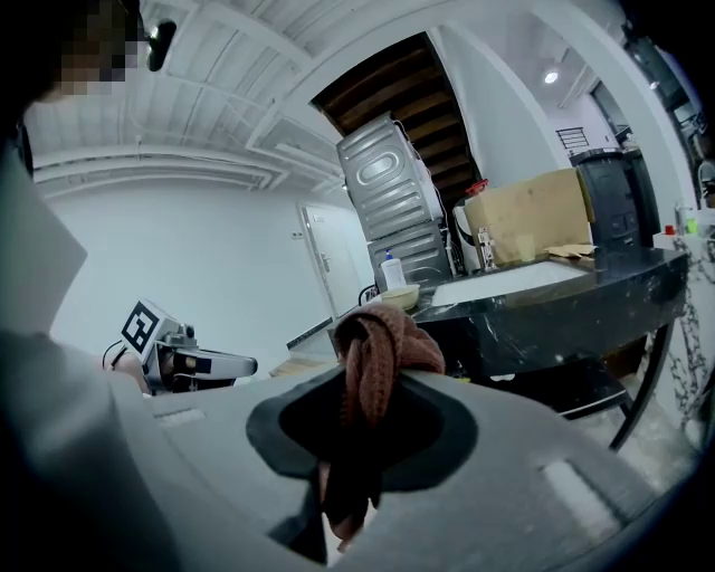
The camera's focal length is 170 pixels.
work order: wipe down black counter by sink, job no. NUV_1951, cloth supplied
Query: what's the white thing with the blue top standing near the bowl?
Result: a pump bottle
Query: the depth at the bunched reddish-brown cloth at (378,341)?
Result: 3.4 in
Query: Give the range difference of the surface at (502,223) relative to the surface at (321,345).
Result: -56.5 in
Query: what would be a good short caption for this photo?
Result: gripper holding a cloth near a sink
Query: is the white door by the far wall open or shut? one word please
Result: shut
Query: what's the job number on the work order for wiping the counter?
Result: NUV_1951
